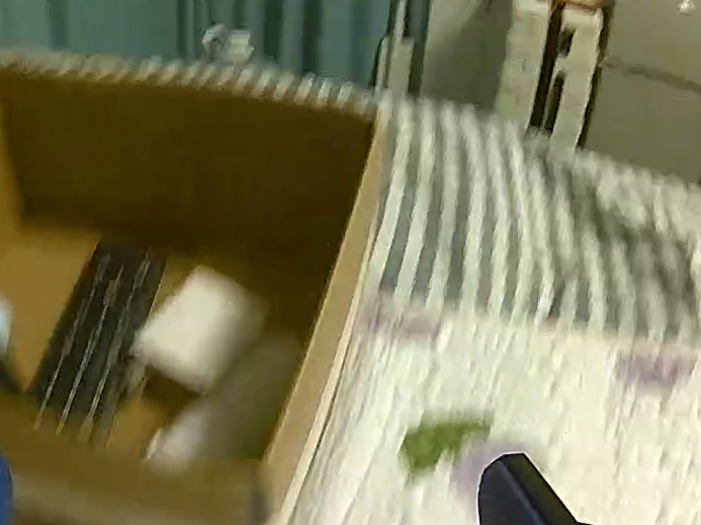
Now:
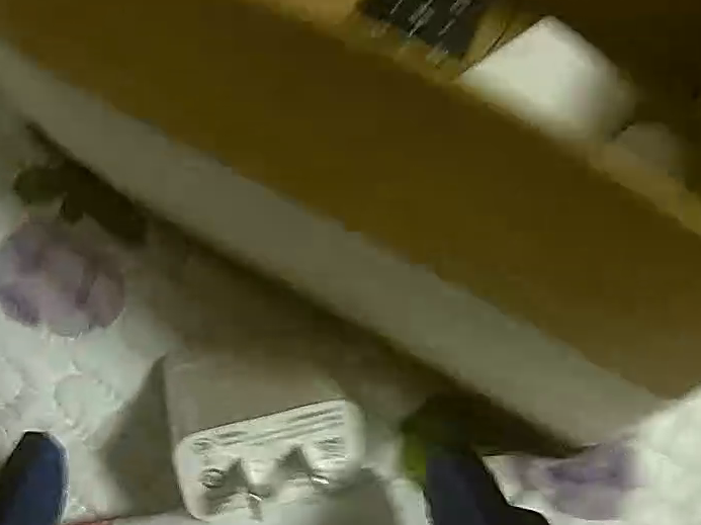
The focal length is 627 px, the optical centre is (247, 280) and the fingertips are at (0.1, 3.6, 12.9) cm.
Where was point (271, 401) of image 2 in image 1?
out of view
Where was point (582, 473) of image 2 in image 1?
out of view
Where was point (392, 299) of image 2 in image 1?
[90, 512]
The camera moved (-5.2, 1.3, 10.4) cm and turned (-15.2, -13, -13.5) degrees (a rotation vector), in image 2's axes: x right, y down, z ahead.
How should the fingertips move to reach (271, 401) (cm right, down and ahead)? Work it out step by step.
Match in image 1: out of view, so can't triangulate
Estimated depth: about 12.8 cm
Right of the camera = (x - centre x) * depth / focal length = (271 - 247) * 12.8 / 627 = 0.5 cm
Down from the camera = (y - centre y) * depth / focal length = (401 - 280) * 12.8 / 627 = 2.5 cm
Offset = (right, down, depth) - fingertips = (0.5, 2.5, 12.8) - (0.1, 3.6, 12.9) = (0.4, -1.1, -0.1) cm
Is that point where the fingertips would close? maybe
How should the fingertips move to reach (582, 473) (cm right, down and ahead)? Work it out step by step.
Match in image 1: out of view, so can't triangulate
Estimated depth: about 14.4 cm
Right of the camera: about 8.9 cm
Down from the camera: about 5.2 cm
Offset = (right, down, depth) - fingertips = (8.9, 5.2, 14.4) - (0.1, 3.6, 12.9) = (8.8, 1.6, 1.5) cm
Is that point where the fingertips would close? no
